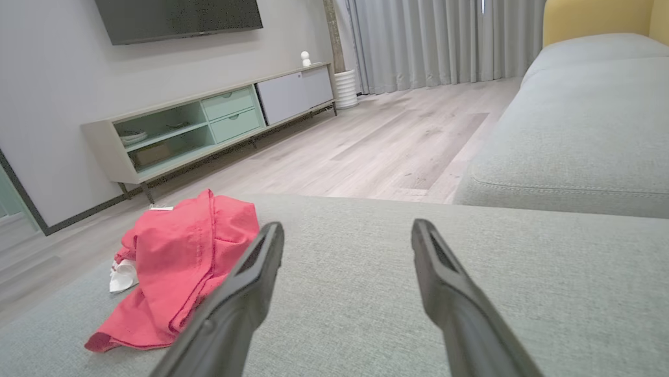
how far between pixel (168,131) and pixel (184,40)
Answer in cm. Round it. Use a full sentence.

The 3D distance between pixel (168,131) and pixel (184,40) comes to 70 centimeters.

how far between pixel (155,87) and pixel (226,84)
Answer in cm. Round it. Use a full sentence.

The 3D distance between pixel (155,87) and pixel (226,84) comes to 54 centimeters.

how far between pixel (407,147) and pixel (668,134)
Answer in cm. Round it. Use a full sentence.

The 3D distance between pixel (407,147) and pixel (668,134) comes to 136 centimeters.

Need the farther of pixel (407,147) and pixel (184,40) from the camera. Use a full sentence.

Of pixel (407,147) and pixel (184,40), the one farther from the camera is pixel (184,40).

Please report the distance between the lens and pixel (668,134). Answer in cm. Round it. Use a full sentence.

Pixel (668,134) is at a depth of 46 centimeters.

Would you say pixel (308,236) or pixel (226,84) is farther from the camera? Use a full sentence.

Comparing pixel (308,236) with pixel (226,84), the object at greater depth is pixel (226,84).

